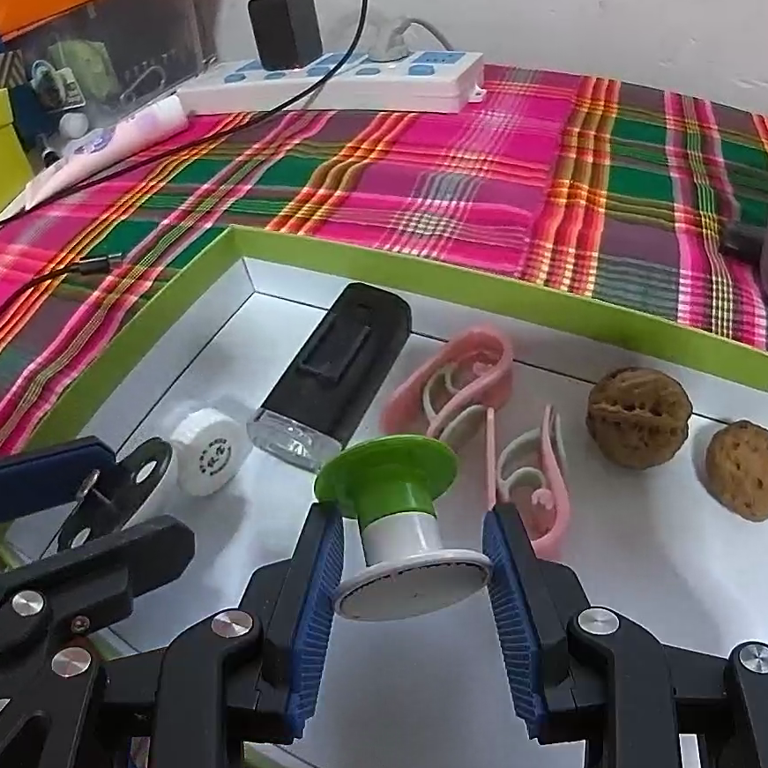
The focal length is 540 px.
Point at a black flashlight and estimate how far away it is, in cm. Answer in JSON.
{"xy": [337, 379], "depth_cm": 16.0}
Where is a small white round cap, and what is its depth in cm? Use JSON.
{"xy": [209, 454], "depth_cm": 15.1}
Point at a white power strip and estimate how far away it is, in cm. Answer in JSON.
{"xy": [341, 79], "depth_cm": 33.9}
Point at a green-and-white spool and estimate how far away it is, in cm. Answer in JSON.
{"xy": [398, 507], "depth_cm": 10.9}
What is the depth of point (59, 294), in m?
0.248
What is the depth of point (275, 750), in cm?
11.0
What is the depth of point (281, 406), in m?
0.155
